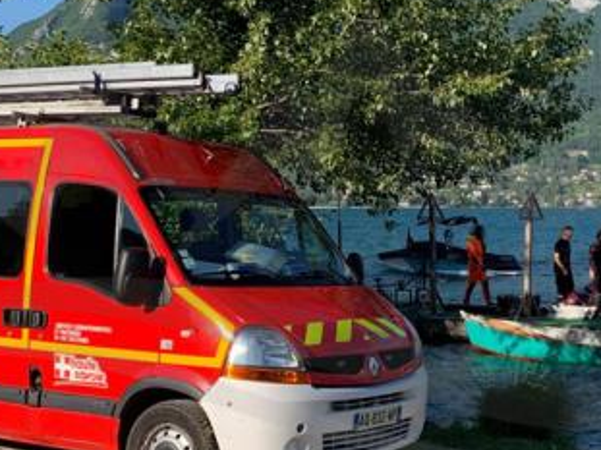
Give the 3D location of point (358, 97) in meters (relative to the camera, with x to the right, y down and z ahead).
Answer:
(0.72, -1.58, 13.95)

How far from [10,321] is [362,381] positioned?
2.86 meters

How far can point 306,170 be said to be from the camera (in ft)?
50.9

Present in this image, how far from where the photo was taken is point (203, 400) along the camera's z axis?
7735 mm

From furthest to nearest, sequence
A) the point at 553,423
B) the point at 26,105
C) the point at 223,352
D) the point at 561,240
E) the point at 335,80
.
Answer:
the point at 561,240 > the point at 553,423 > the point at 335,80 > the point at 26,105 > the point at 223,352

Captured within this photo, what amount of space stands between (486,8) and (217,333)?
29.6 feet

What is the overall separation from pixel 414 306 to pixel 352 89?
18.7 metres

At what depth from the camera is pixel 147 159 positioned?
339 inches

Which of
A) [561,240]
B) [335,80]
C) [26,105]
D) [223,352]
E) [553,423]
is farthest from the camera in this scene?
[561,240]

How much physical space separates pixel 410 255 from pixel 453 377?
4449 centimetres

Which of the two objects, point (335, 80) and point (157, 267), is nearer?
point (157, 267)

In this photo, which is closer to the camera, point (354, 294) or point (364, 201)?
point (354, 294)

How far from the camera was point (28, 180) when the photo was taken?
29.4 feet

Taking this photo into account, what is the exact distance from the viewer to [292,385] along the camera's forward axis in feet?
25.0

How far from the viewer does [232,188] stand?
8.97 metres

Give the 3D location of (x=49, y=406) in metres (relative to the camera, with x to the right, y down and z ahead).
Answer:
(-1.91, 1.38, 8.63)

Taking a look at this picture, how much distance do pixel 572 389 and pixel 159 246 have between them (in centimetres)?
1448

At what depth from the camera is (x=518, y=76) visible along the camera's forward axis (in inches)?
590

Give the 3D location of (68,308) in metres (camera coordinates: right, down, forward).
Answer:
(-1.74, 0.62, 8.50)

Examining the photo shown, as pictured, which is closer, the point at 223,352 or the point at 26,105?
the point at 223,352

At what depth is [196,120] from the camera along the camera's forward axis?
526 inches

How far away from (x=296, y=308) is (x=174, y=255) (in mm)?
952

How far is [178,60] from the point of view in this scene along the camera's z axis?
1407 centimetres
